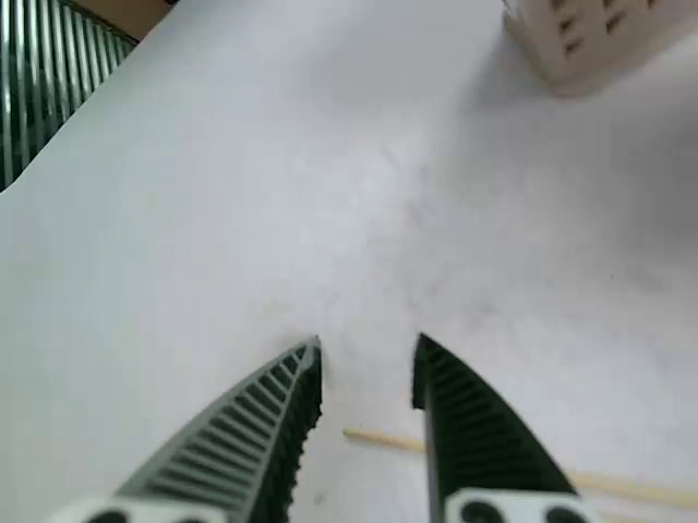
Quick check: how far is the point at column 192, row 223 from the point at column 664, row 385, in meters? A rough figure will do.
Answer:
~0.29 m
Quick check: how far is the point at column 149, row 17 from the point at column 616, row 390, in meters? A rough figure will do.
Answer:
~1.08 m
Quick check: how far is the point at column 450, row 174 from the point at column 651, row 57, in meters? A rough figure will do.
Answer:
~0.10 m
